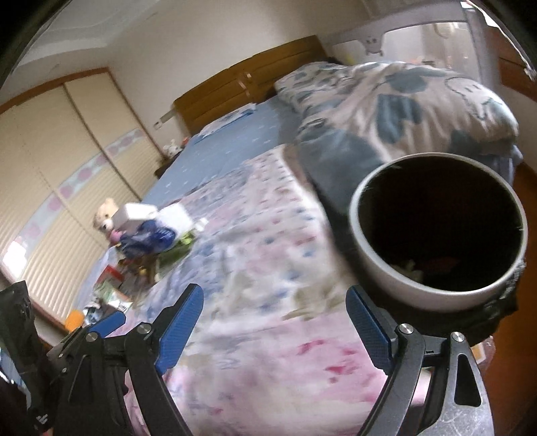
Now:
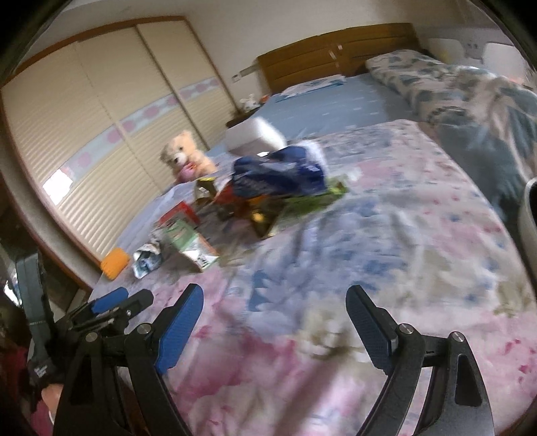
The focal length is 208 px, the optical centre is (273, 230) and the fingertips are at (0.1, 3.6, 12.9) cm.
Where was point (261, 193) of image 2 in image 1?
[139, 255]
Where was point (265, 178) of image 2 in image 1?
[136, 246]
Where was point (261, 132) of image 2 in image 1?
[128, 215]
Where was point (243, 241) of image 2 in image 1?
[145, 288]
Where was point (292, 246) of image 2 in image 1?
[166, 287]
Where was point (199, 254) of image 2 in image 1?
[119, 303]
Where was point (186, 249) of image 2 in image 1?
[109, 301]
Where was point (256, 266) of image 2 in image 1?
[149, 304]
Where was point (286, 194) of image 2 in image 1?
[151, 253]
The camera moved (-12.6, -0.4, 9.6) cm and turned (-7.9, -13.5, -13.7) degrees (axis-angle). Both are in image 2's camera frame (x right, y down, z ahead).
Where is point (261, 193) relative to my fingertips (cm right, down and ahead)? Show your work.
Match in image 1: (139, 255)
Lens distortion: too large to triangulate
Depth by eye: about 21.9 cm
Right of the camera = (x - centre x) * depth / focal length = (261 - 273) * 21.9 / 208 = -1.3 cm
Down from the camera = (y - centre y) * depth / focal length = (193 - 230) * 21.9 / 208 = -3.9 cm
Offset = (right, down, depth) - fingertips = (-1.3, -3.9, 21.9) - (0.1, 3.6, 12.9) = (-1.4, -7.5, 9.0) cm
Is that point where the fingertips would close? no
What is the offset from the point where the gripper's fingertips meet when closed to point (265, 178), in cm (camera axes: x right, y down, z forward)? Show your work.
Match in image 1: (136, 246)
Lens distortion: too large to triangulate
Depth by eye: about 19.9 cm
Right of the camera = (x - centre x) * depth / focal length = (265 - 273) * 19.9 / 208 = -0.8 cm
Down from the camera = (y - centre y) * depth / focal length = (178 - 230) * 19.9 / 208 = -5.0 cm
Offset = (right, down, depth) - fingertips = (-0.8, -5.0, 19.9) - (0.1, 3.6, 12.9) = (-0.9, -8.6, 7.0) cm
Is that point where the fingertips would close? no
